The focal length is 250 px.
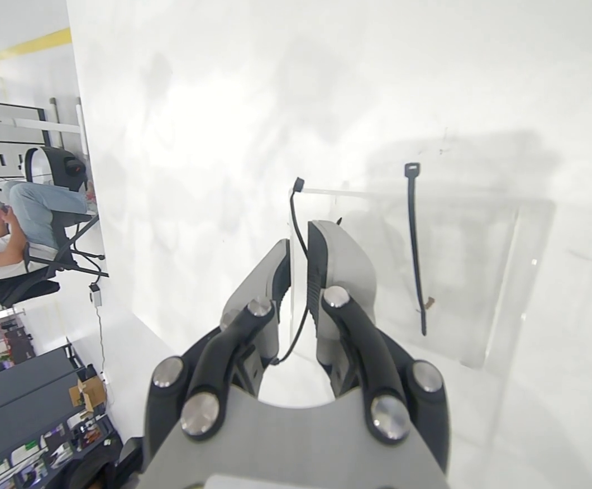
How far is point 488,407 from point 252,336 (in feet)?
0.43

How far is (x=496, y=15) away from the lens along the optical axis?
0.306ft

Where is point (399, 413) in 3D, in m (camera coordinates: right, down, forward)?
(0.023, 0.038, 0.057)

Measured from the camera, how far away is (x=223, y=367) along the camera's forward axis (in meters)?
0.07

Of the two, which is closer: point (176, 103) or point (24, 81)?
point (176, 103)

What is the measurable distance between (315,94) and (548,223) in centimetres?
12.8

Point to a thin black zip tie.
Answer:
(301, 241)

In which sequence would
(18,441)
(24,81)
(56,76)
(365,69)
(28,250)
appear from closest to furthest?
(365,69) < (28,250) < (56,76) < (24,81) < (18,441)

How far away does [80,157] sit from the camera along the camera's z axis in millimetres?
2288

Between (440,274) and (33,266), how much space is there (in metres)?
2.57

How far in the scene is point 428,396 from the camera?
63 mm

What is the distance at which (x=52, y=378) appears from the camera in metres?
3.80

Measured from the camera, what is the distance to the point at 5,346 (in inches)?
162.25

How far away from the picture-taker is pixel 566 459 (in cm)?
11.1

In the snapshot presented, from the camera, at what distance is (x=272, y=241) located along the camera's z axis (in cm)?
18.8

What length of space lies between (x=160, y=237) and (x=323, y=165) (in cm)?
23.1

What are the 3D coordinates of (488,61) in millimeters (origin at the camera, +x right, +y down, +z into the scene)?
(78, -74, 98)

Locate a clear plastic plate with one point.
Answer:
[499,298]

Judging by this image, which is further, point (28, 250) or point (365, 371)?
point (28, 250)
